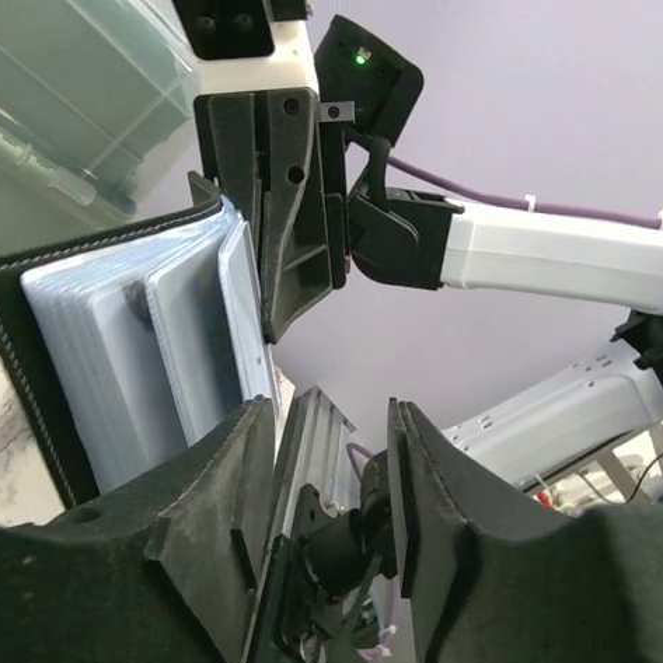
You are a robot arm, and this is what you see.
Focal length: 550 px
**Question:** Is the card holder at pixel <9, 318> to your left, gripper-wise? True or false?
**Answer:** true

